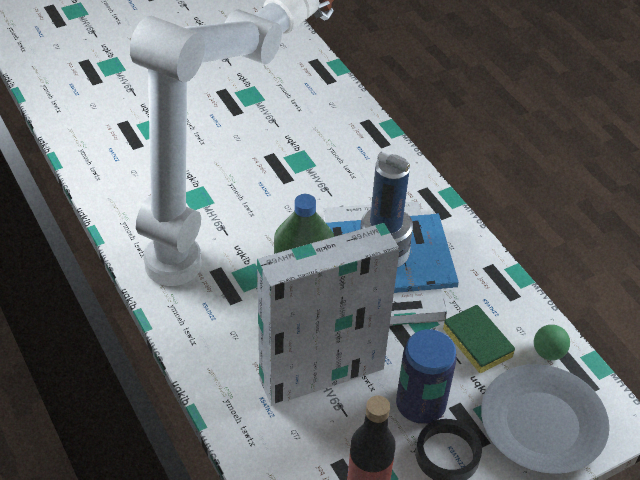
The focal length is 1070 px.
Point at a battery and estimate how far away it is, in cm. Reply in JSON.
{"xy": [393, 161], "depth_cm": 161.8}
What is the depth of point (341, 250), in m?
1.452
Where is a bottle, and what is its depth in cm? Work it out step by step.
Location: (372, 444)
Edge pixels: (352, 436), (394, 441)
Size in the image = sqrt((394 - 352)^2 + (441 - 436)^2) = 42 px
Real size ≈ 5.5 cm
Distance from the camera = focal length * real size / size in the image = 1070 * 5.5 / 42 = 140.1 cm
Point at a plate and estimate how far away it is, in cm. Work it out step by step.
Location: (545, 418)
Edge pixels: (483, 398), (607, 439)
Size in the image = sqrt((607 - 483)^2 + (439 - 398)^2) = 131 px
Real size ≈ 18.9 cm
Distance from the camera = focal length * real size / size in the image = 1070 * 18.9 / 131 = 154.4 cm
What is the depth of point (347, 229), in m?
1.816
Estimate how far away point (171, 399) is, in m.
2.404
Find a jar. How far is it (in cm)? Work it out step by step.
Location: (426, 376)
Edge pixels: (400, 371), (451, 381)
Size in the image = sqrt((451 - 400)^2 + (381 - 371)^2) = 52 px
Real size ≈ 7.5 cm
Distance from the camera = focal length * real size / size in the image = 1070 * 7.5 / 52 = 154.3 cm
